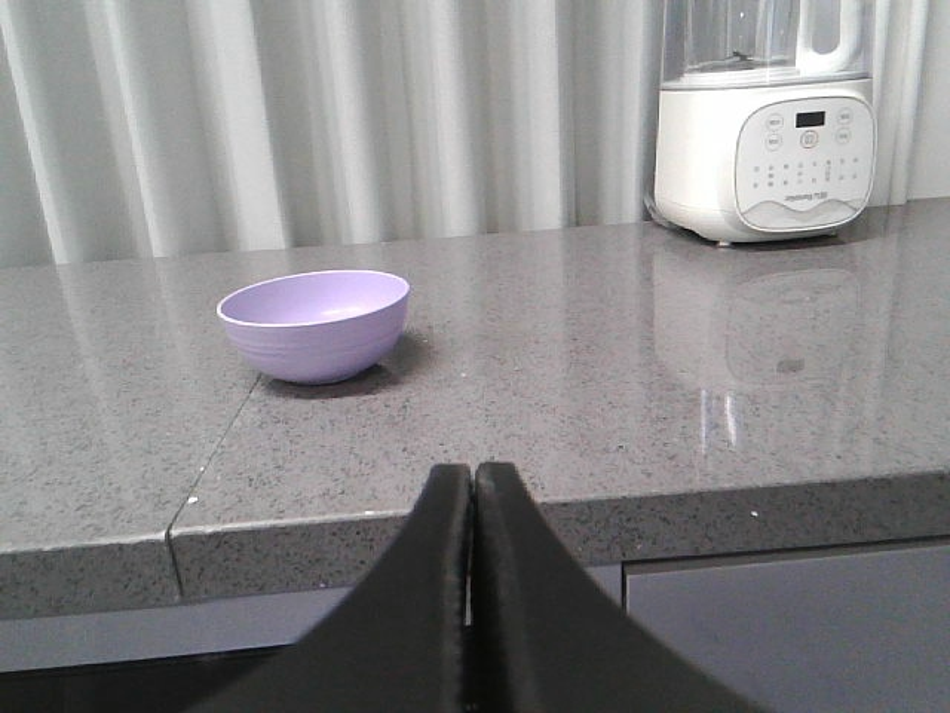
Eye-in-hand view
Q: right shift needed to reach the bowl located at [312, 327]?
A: No
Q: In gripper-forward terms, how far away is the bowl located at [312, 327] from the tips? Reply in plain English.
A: The fingertips would come level with the bowl located at [312, 327] after a forward move of 33.9 cm.
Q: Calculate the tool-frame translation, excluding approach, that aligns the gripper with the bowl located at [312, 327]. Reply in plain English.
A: To line the gripper up with the bowl located at [312, 327] in its own frame, it should move 10.0 cm left and 9.5 cm down.
